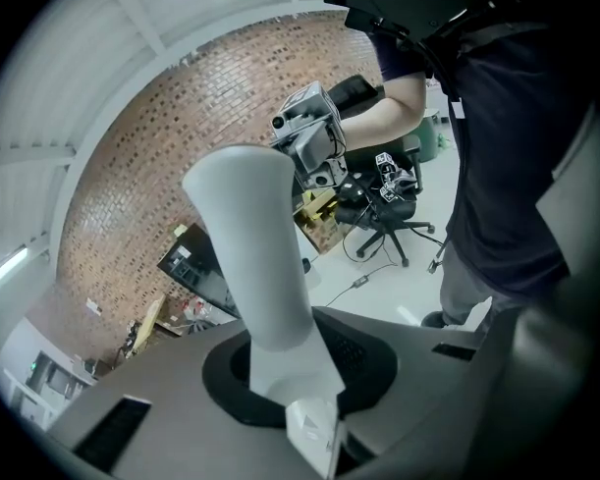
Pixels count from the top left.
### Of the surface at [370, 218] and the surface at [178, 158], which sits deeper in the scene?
surface at [178, 158]

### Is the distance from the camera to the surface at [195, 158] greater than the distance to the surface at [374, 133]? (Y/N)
Y.

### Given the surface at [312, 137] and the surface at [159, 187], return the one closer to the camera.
surface at [312, 137]

